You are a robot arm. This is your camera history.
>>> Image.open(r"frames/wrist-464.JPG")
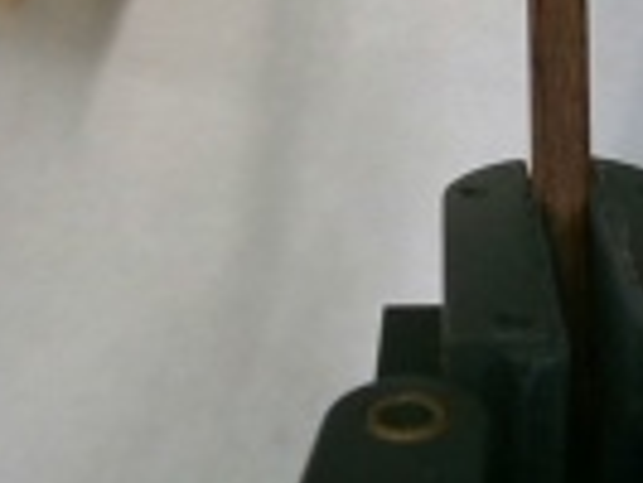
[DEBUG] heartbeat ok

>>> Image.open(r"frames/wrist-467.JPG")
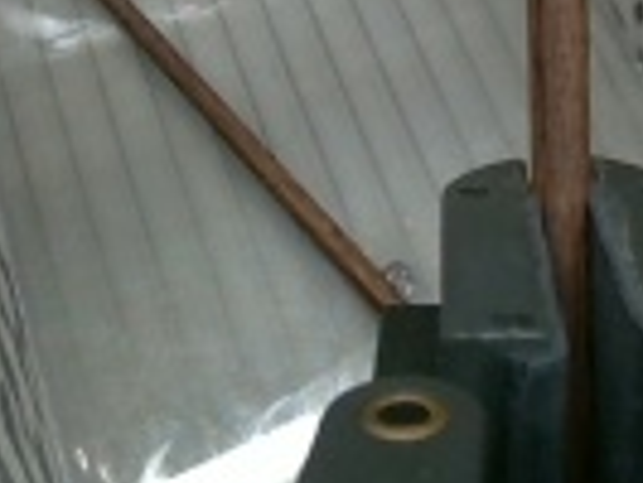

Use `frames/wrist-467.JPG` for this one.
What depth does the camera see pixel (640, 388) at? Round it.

8 cm.

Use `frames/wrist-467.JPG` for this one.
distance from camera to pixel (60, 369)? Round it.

22 cm.

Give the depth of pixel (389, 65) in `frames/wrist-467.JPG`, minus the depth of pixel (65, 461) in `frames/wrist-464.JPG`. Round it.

8 cm.

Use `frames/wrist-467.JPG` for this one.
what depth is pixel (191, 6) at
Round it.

25 cm.

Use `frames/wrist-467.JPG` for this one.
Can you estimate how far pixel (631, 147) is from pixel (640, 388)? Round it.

17 cm.

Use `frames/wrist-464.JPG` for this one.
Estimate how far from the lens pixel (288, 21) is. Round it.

16 cm.

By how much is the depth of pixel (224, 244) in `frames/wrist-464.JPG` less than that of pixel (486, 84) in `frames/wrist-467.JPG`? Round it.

8 cm.

